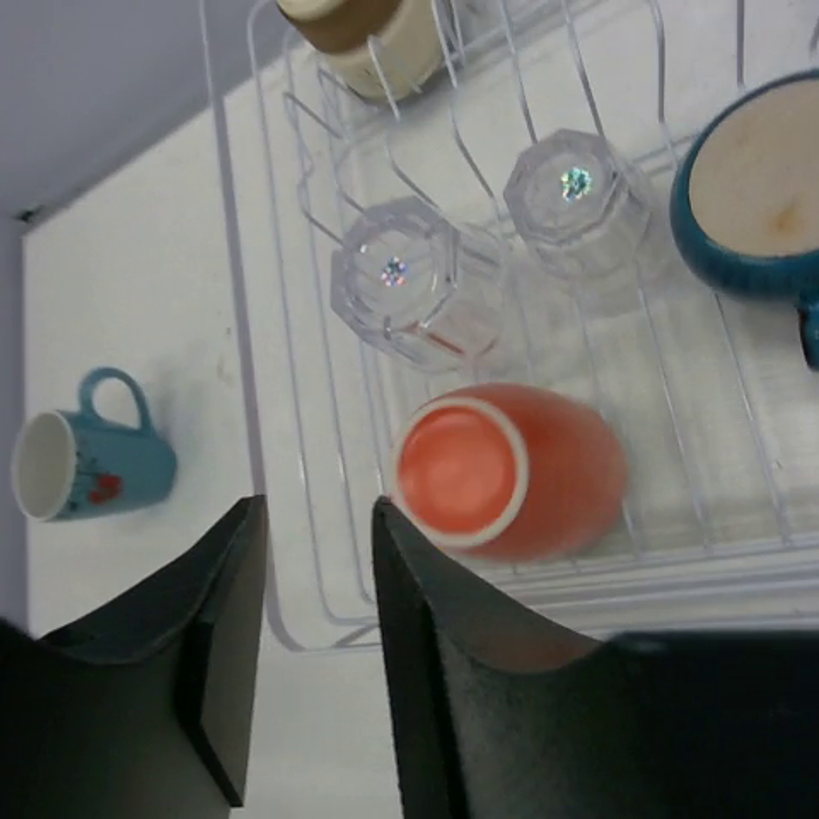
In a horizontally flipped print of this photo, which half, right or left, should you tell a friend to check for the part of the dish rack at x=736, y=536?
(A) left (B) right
A
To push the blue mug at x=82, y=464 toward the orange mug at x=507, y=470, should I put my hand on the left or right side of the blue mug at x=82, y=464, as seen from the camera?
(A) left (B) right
A
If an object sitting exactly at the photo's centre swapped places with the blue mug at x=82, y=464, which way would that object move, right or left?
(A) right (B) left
B
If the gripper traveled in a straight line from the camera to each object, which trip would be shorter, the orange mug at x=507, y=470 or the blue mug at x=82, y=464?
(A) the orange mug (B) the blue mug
A
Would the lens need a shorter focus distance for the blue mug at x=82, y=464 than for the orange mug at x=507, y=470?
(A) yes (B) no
B
